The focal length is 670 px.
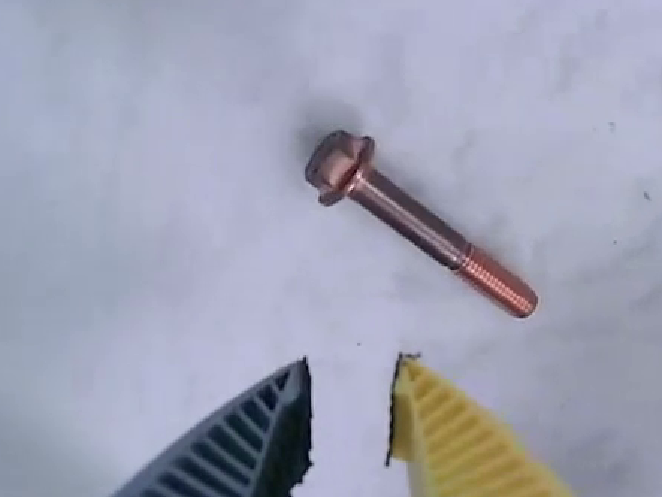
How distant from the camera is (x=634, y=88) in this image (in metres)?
0.17

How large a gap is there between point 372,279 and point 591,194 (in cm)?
6.6

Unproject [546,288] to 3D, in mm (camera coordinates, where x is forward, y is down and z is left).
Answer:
(197, 12, -64)

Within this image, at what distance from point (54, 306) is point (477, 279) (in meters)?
0.13

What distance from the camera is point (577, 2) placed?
0.16m

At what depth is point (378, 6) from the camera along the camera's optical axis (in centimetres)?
16.7

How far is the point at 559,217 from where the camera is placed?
0.19 meters

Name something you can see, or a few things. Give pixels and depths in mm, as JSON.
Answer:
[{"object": "bolt", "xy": [417, 221], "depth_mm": 182}]

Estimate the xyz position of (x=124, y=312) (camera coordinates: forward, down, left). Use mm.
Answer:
(210, 20, 63)

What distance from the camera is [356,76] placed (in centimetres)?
17.4

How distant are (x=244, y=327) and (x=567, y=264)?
0.324ft

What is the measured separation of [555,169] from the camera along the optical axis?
18.1cm

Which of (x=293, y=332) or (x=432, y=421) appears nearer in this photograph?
(x=432, y=421)

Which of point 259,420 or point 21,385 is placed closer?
point 259,420

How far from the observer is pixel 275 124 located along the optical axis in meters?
0.18

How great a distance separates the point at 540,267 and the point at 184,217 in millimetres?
103

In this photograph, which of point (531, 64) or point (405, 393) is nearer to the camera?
point (405, 393)

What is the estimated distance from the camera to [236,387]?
0.22 meters
